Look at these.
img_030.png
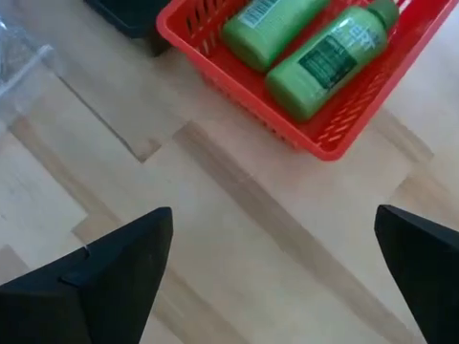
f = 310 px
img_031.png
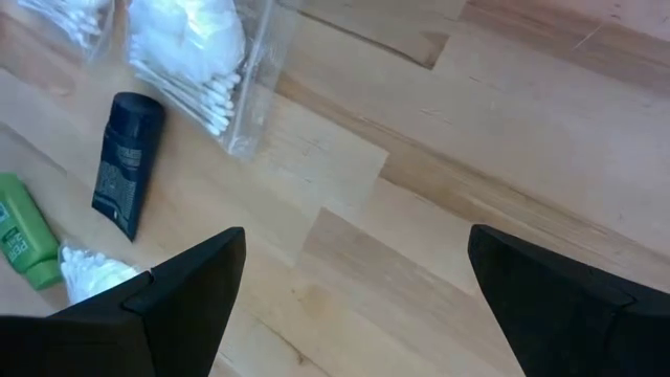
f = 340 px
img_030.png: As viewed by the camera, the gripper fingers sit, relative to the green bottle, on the left.
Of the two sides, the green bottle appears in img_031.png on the left.
